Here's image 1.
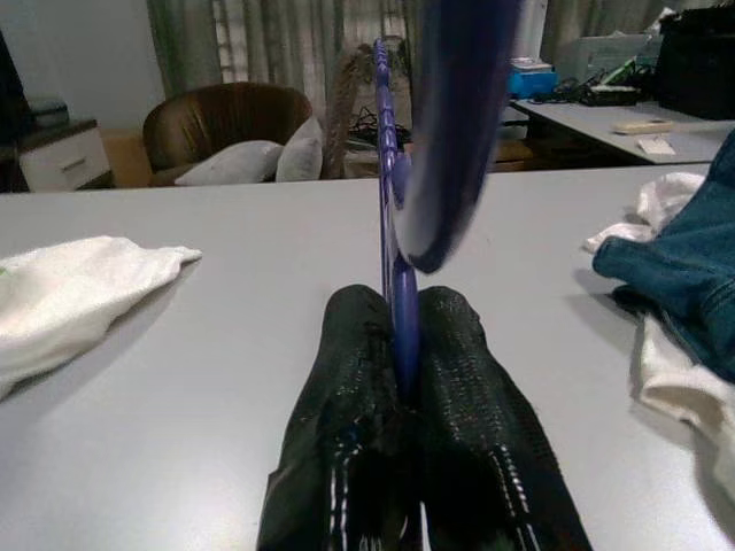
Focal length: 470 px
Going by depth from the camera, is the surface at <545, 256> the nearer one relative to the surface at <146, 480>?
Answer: no
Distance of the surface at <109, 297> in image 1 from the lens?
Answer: approximately 42.6 centimetres
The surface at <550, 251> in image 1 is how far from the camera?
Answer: approximately 49.3 centimetres
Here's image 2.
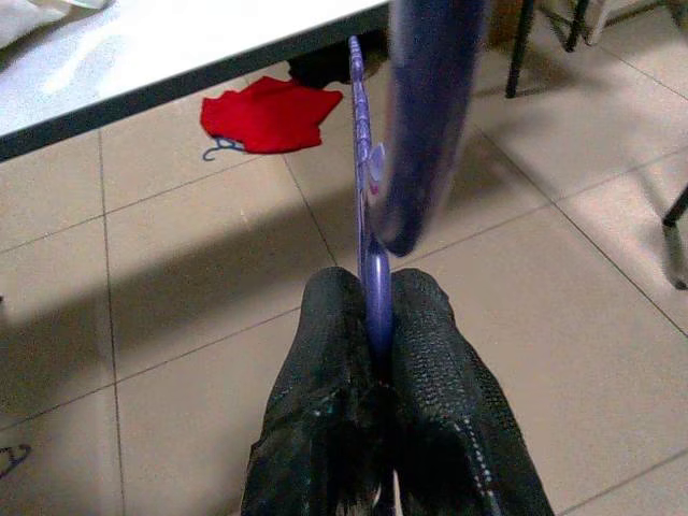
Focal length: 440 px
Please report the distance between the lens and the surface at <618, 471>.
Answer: approximately 71.7 centimetres
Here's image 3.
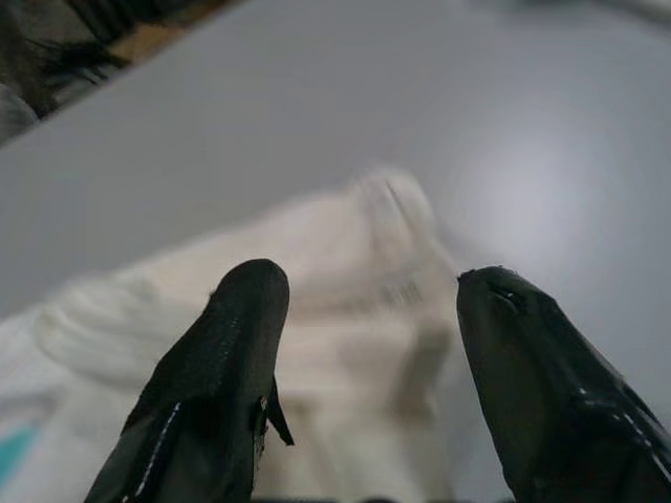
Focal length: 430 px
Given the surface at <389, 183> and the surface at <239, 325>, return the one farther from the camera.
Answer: the surface at <389, 183>
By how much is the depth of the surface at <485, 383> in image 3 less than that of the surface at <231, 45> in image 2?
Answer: 19.9 centimetres
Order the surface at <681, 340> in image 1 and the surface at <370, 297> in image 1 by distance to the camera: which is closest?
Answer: the surface at <370, 297> in image 1
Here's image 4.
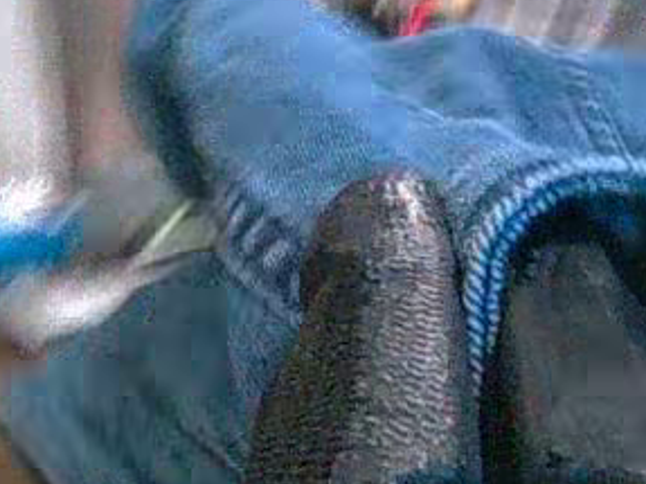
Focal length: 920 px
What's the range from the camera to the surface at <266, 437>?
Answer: approximately 6.5 centimetres
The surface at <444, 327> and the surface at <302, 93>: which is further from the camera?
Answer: the surface at <302, 93>
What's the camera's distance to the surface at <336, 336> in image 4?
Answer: approximately 6.8 centimetres
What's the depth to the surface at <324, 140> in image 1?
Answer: approximately 134.4 centimetres
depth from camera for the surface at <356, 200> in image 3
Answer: approximately 24.7 centimetres
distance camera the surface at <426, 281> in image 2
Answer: approximately 8.4 centimetres
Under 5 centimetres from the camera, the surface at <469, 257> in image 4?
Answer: no
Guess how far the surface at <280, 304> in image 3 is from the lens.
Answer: approximately 9.6 centimetres
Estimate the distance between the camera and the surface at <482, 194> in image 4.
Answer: approximately 8.1 centimetres
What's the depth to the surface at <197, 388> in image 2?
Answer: approximately 86.5 centimetres
